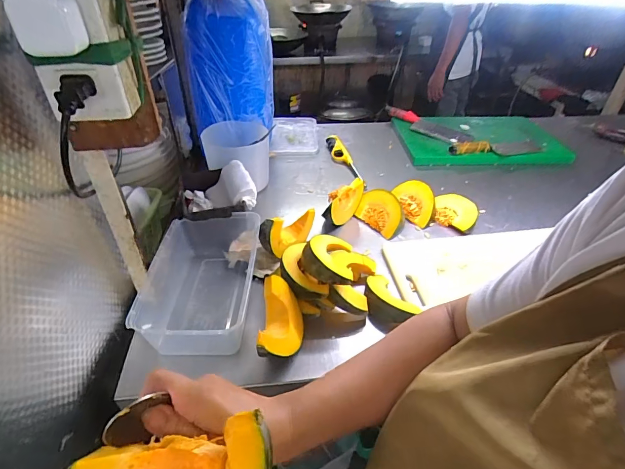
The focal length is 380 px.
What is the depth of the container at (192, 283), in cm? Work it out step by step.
Endpoints: (189, 219), (189, 355)
Real size ~ 22.5 cm
Size in pixels = 355 - 219 = 136 px
Depth = focal length * real size / size in pixels = 380 * 22.5 / 136 = 62.9 cm
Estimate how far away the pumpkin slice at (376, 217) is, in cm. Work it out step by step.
Endpoints: (362, 196), (402, 226)
Real size ~ 10.7 cm
Size in pixels = sqrt((402 - 362)**2 + (226 - 196)**2) = 50 px
Depth = focal length * real size / size in pixels = 380 * 10.7 / 50 = 81.3 cm
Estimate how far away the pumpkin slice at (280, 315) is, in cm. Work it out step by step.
Endpoints: (280, 276), (270, 355)
Real size ~ 11.3 cm
Size in pixels = sqrt((280 - 270)**2 + (355 - 276)**2) = 80 px
Depth = focal length * real size / size in pixels = 380 * 11.3 / 80 = 53.7 cm
